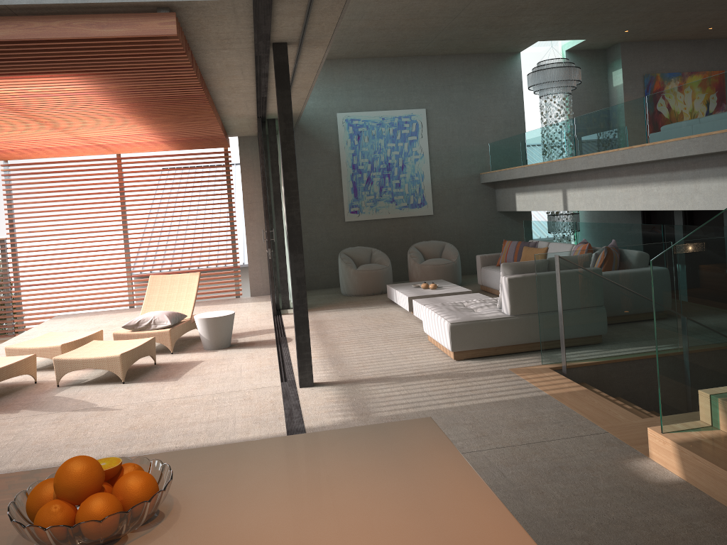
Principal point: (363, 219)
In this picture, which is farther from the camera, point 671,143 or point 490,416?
point 671,143

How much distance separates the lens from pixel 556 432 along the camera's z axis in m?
3.96

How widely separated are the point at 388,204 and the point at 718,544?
956 centimetres

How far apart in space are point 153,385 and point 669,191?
19.3ft

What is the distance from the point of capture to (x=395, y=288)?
9.33m

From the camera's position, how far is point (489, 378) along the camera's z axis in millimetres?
5237

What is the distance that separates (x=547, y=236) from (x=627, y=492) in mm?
8608

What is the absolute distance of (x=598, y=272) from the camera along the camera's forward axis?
18.4ft

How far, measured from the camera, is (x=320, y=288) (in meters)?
11.8

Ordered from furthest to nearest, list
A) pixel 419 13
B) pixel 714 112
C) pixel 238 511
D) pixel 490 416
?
pixel 419 13 > pixel 714 112 > pixel 490 416 > pixel 238 511

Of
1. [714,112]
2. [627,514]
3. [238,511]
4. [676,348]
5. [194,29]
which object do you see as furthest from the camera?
[714,112]

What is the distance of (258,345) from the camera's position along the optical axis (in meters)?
7.34

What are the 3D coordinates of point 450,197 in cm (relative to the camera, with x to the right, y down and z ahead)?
(169, -43, 1221)

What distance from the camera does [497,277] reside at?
9291 mm

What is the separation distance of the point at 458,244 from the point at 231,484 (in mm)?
11003

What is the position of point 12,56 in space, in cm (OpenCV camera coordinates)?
(-249, -116, 445)

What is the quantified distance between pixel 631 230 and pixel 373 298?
158 inches

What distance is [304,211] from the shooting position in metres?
11.8

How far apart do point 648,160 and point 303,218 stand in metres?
6.45

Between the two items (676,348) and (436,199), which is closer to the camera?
(676,348)

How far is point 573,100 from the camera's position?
41.4ft

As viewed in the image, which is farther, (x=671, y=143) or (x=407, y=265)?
(x=407, y=265)

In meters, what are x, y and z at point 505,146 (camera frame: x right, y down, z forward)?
(2.59, -1.34, 11.49)
